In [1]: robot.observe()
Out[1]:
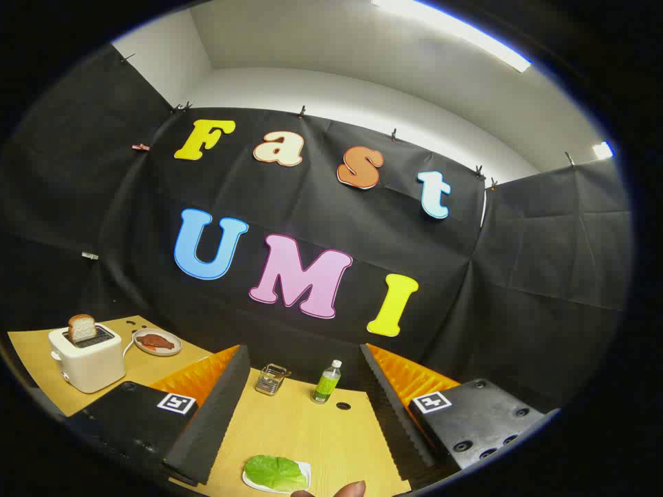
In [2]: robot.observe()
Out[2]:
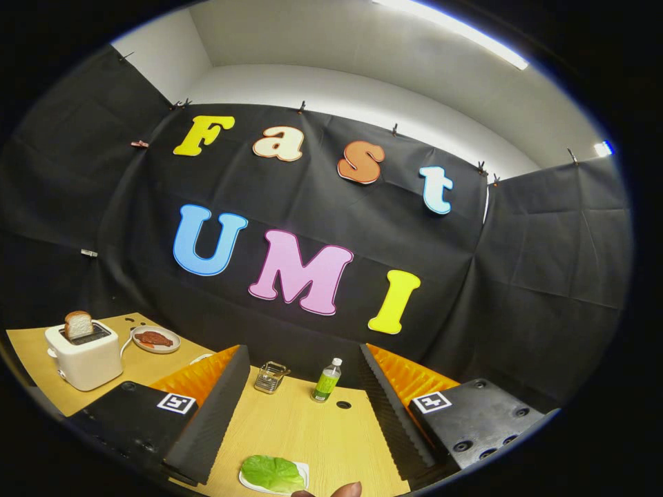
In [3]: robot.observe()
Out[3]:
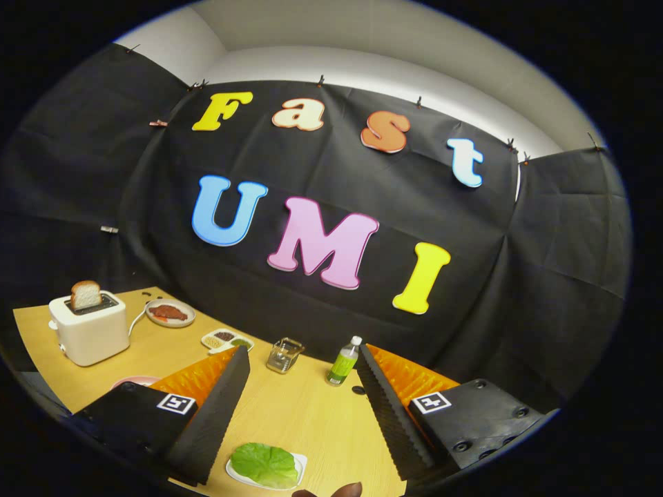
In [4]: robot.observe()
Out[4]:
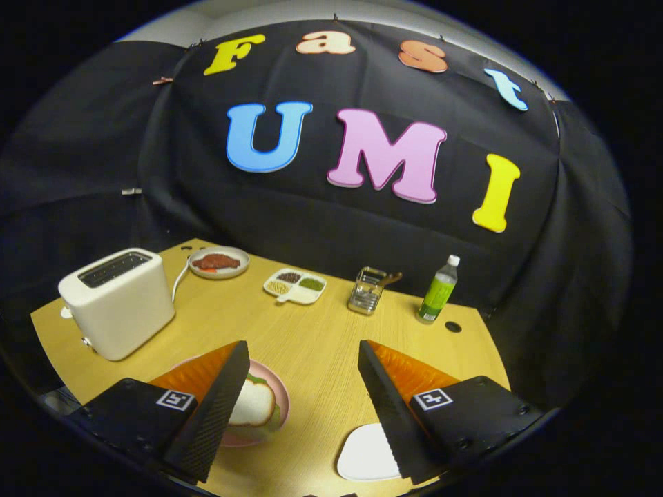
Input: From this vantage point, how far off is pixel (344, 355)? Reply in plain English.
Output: The picture puts pixel (344, 355) at a depth of 40.1 centimetres.
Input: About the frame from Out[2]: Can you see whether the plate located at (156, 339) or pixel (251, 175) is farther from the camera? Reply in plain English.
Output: Of the pair the plate located at (156, 339) and pixel (251, 175), the one farther out is pixel (251, 175).
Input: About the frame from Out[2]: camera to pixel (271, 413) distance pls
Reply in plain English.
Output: The distance from the camera to pixel (271, 413) is 46.2 centimetres.
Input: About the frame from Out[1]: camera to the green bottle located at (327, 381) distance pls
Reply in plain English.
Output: From the lens, the green bottle located at (327, 381) is about 60.9 centimetres away.
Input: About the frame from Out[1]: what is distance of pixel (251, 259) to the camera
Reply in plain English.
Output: Relative to the camera, pixel (251, 259) sits at a depth of 87.0 centimetres.
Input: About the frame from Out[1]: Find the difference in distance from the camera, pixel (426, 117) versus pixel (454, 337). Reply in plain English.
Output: Pixel (426, 117) is more remote from the camera than pixel (454, 337) by 34.3 centimetres.
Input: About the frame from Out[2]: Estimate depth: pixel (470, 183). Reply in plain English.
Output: Along the camera's viewing axis, pixel (470, 183) is 98.2 centimetres out.
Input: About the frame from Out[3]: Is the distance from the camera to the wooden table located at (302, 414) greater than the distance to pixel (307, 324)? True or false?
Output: false
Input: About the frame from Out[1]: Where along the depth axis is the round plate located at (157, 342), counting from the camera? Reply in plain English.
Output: The picture puts the round plate located at (157, 342) at a depth of 60.5 centimetres.
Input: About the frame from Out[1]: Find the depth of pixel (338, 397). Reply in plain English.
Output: From where the picture was taken, pixel (338, 397) is about 66.2 centimetres away.
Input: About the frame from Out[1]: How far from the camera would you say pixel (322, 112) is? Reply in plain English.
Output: Seen from the camera, pixel (322, 112) lies at a depth of 109.5 centimetres.
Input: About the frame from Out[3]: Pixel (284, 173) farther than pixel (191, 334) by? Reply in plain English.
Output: Taking pixel (191, 334) as the reference, pixel (284, 173) is farther away by 22.7 centimetres.
